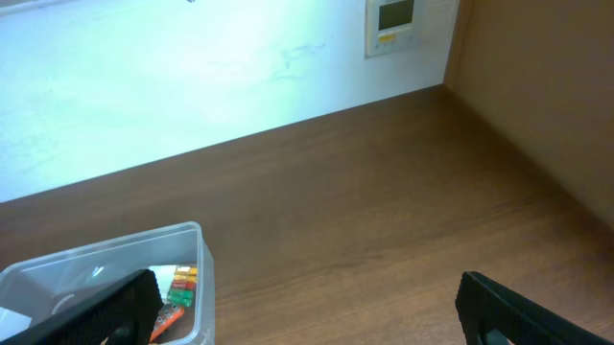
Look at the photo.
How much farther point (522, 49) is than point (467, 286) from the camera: 20.5 inches.
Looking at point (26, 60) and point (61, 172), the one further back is point (61, 172).
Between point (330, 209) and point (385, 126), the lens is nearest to point (330, 209).
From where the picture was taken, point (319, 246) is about 21.8 inches away.
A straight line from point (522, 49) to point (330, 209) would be 19.4 inches long.
